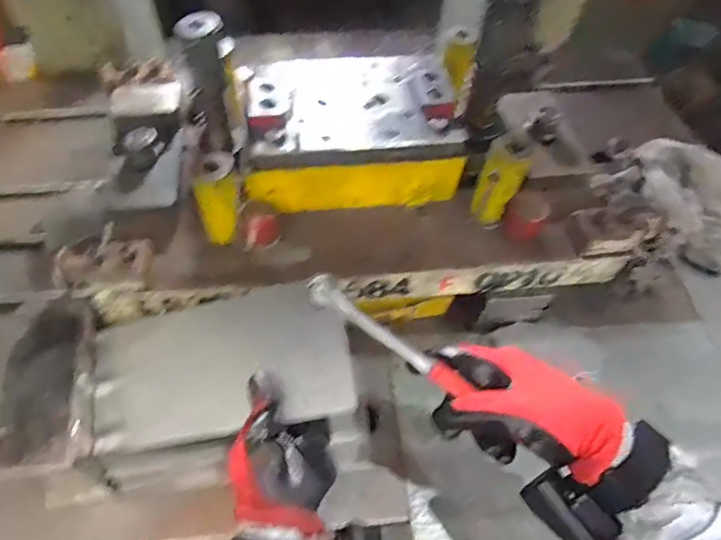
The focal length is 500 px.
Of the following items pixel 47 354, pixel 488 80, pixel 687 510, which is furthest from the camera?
pixel 488 80

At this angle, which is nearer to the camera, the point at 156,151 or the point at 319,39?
the point at 156,151

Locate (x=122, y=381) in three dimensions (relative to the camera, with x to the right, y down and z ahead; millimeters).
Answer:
(-238, 112, 482)

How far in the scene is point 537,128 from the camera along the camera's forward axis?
0.623 m

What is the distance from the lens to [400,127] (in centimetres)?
53.8

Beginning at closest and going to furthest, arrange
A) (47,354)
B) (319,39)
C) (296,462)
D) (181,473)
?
(296,462) < (47,354) < (181,473) < (319,39)

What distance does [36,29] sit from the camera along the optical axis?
82.8 cm

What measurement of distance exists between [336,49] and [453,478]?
4.217 ft

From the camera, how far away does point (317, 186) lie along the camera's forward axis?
555mm

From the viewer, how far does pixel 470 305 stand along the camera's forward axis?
2.290 ft

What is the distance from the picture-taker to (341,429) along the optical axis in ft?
1.770

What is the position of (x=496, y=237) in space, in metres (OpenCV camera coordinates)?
(0.153, -0.036, 0.579)

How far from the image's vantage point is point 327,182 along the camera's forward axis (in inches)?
21.83

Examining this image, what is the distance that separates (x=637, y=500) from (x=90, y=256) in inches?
19.56

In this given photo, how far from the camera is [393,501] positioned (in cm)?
52.3

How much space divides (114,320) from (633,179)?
74.1cm

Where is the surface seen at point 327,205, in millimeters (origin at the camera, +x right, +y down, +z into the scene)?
(-38, -74, 572)

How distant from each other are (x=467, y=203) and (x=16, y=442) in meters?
0.505

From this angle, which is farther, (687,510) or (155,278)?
(155,278)

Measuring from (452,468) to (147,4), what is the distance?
1.069 meters

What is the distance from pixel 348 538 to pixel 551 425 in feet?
0.545

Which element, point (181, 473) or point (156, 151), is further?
point (156, 151)

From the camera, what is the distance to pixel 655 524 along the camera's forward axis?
334 millimetres
